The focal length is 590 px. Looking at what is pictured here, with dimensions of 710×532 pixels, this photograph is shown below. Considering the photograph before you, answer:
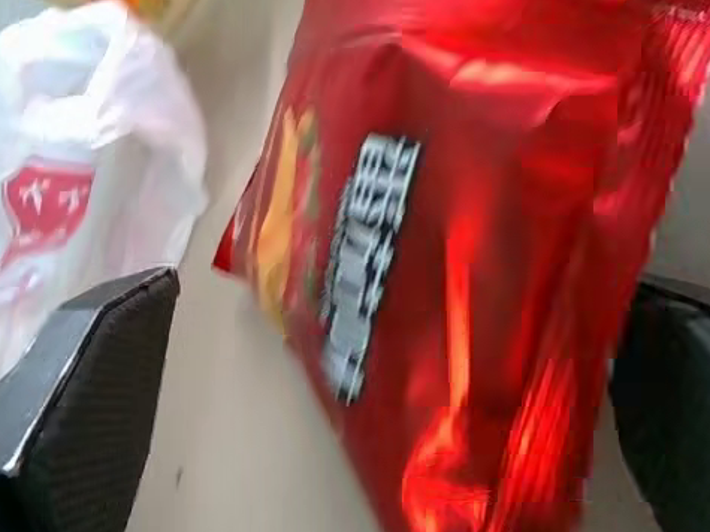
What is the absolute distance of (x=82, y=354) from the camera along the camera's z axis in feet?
0.219

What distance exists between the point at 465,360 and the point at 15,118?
284 mm

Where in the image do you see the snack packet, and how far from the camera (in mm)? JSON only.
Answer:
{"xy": [480, 180], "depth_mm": 75}

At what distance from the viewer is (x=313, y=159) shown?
0.122 meters

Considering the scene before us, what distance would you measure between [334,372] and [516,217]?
0.051 metres

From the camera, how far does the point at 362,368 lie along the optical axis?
0.329 ft

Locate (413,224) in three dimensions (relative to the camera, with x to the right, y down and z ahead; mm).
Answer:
(9, -6, 88)

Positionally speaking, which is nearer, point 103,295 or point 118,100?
point 103,295

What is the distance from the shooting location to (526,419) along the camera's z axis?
7.1 cm

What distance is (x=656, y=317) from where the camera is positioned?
80 millimetres

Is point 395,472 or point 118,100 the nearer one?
point 395,472

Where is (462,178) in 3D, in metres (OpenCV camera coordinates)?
(0.014, -0.012, 0.079)

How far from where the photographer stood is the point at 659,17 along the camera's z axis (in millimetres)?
69

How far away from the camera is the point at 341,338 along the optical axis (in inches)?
4.20

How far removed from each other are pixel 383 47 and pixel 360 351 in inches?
1.97

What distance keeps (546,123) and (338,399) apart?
62 millimetres

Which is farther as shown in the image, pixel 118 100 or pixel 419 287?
pixel 118 100

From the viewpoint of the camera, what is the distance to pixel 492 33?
7.9 centimetres
